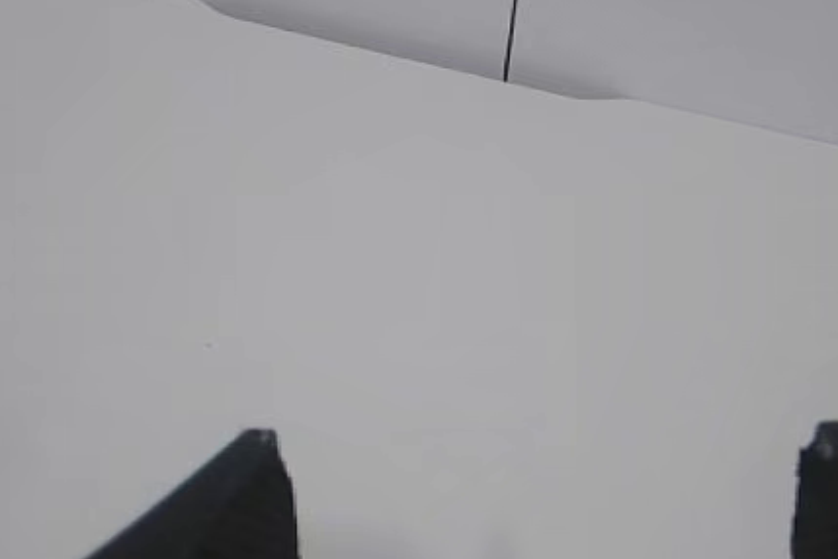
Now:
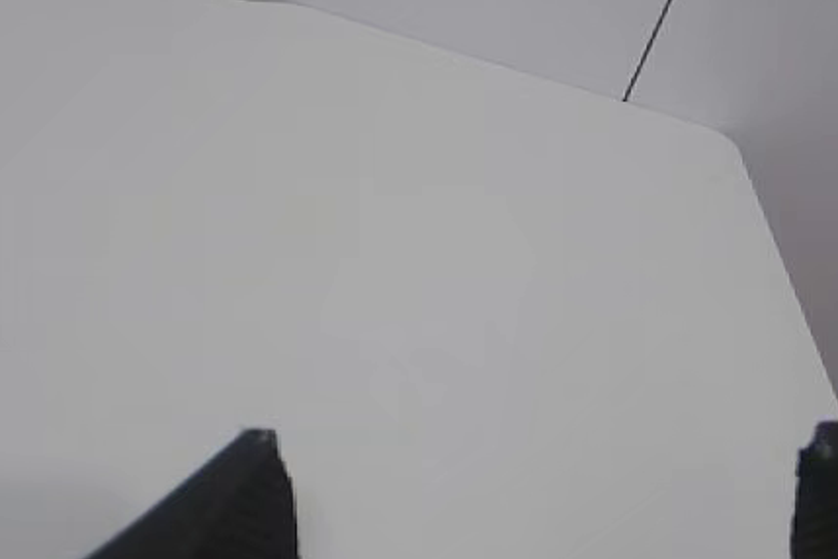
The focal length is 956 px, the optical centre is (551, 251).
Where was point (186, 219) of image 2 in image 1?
[546, 307]
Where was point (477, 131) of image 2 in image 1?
[812, 214]
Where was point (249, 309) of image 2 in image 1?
[606, 392]
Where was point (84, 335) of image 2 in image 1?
[468, 413]
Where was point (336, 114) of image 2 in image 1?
[673, 202]
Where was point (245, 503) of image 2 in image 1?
on the gripper
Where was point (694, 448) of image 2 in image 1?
out of view
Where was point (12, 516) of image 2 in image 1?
out of view
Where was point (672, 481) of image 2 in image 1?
out of view
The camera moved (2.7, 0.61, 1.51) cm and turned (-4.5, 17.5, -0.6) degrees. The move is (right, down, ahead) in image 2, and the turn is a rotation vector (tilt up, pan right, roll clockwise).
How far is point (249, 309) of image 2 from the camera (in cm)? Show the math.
Same point in image 1: (606, 392)
Lens distortion: small
Corrected for the turn = (606, 392) rotated by (4.5, -17.5, 0.6) degrees = (308, 317)
Shift in x = 308 - 249 = 59 px
Pixels from centre = 308 - 551 = -243 px
Depth = (focal length * move right - pixels from centre * move ahead) / shift = (956 * 2.7 - (-243) * 1.51) / 59 = (2581.2 - (-366.93)) / 59 = 2948.13 / 59 = 50.0 cm
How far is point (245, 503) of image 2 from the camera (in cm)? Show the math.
Same point in image 1: it moves with the camera, so can't triangulate
Depth: about 10.0 cm
